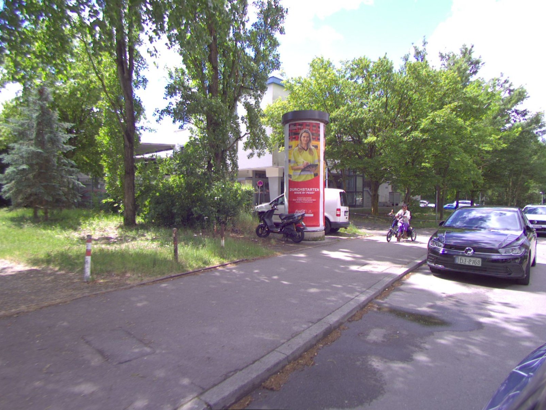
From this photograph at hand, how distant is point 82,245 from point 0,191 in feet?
26.5

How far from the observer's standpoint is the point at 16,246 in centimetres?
737

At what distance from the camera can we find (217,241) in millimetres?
8904

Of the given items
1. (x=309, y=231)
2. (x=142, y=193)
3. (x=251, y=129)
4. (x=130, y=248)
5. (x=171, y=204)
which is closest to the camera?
(x=130, y=248)

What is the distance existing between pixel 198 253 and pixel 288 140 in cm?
588

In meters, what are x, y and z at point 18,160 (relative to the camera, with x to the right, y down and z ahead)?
(-10.55, -1.77, 13.38)

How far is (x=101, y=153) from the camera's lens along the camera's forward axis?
12.3m

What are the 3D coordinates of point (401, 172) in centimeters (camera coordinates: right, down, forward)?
(735, -184, 2000)

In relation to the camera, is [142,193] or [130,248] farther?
[142,193]

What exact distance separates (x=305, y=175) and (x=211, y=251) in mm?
5096

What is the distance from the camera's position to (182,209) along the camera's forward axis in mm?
12140

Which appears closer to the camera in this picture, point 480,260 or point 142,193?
point 480,260

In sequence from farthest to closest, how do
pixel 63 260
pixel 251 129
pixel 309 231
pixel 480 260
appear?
pixel 251 129
pixel 309 231
pixel 480 260
pixel 63 260

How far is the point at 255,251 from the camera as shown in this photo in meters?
7.94

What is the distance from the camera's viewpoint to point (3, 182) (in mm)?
13880

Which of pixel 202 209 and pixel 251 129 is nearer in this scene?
pixel 202 209

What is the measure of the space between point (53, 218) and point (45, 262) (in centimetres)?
908

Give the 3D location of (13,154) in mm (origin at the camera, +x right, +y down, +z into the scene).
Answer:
(-10549, -1961, 13074)

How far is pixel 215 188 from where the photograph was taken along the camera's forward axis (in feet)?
40.8

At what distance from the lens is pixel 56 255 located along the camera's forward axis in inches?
257

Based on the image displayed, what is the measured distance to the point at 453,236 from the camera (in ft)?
23.2

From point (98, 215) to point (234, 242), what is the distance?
29.8 feet

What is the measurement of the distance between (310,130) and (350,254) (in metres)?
4.41
